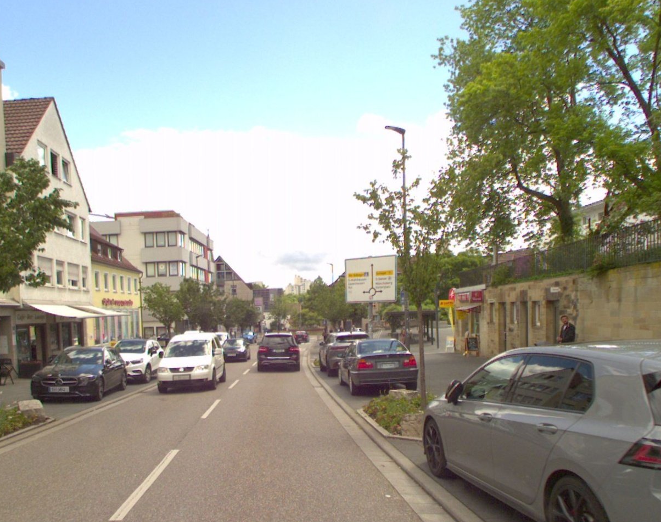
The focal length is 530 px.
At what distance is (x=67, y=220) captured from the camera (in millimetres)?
9853

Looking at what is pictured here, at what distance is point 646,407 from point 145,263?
65736 millimetres

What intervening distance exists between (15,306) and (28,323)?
7.04ft

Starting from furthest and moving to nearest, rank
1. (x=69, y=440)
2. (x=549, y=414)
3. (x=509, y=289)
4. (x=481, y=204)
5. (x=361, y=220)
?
1. (x=509, y=289)
2. (x=361, y=220)
3. (x=481, y=204)
4. (x=69, y=440)
5. (x=549, y=414)

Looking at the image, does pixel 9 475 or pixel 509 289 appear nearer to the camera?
pixel 9 475

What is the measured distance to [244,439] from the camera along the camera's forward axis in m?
7.81

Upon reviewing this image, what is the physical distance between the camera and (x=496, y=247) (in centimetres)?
2676

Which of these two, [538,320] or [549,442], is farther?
[538,320]

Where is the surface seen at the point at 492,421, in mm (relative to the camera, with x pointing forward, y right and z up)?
(4398, 1286, -1298)

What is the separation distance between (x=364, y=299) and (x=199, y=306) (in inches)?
619

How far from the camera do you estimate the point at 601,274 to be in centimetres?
1514

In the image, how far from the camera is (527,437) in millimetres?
3878

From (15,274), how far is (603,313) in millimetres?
14030

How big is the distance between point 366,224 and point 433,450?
5398 mm

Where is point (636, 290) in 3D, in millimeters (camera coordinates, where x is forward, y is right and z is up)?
(13530, 6974, -774)

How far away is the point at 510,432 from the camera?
4152 mm

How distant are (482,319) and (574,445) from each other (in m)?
24.1

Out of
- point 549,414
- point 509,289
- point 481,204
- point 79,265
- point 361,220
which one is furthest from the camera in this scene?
point 79,265

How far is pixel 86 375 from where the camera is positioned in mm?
13112

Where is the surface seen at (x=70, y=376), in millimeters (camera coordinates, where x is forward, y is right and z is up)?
(12993, -6898, -2946)

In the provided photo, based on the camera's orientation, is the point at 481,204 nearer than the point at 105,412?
Yes

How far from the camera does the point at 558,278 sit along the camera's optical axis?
17.9m

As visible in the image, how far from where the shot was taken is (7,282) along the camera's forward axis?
860 cm
